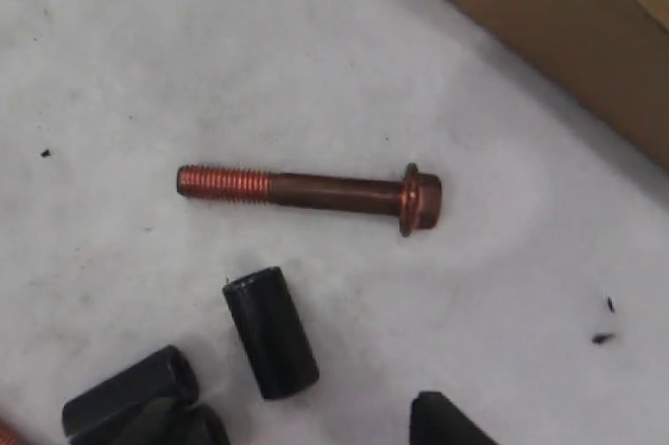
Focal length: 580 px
| required jaw opening for the single black sleeve | 0.017 meters |
| the single black sleeve span | 0.035 meters |
| depth reading for the loose copper bolt | 0.159 meters |
